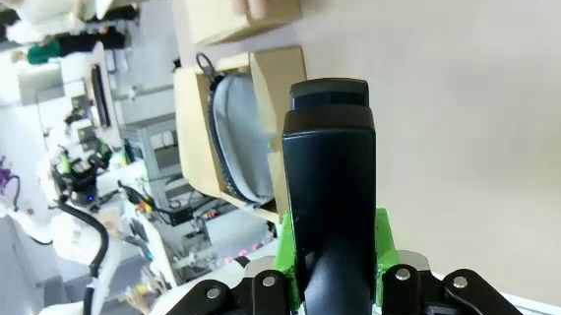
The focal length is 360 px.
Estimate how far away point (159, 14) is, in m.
3.412
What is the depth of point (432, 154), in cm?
38.0
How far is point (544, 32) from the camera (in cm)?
25.4
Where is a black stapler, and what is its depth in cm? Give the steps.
Pixel: (331, 188)
Edge pixels: (291, 218), (374, 218)
Span in the image = 374 - 291 = 83 px
Physical span ≈ 2.6 cm
Distance from the camera = focal length × physical span / span in the image = 360 × 2.6 / 83 = 11.3 cm
